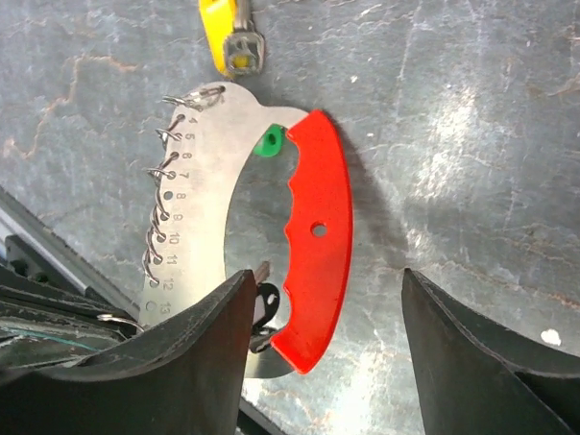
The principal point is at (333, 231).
- What is the vector from the point where the gripper's fingertips close together to the key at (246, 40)? Camera axes: x right, y up, z forward. Unit: mm.
= [-42, 115, 60]
- Assuming camera axes x right, y up, z forward, what's the position vector of the yellow tag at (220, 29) with respect to the gripper fingertips, in mm?
= [-56, 122, 63]
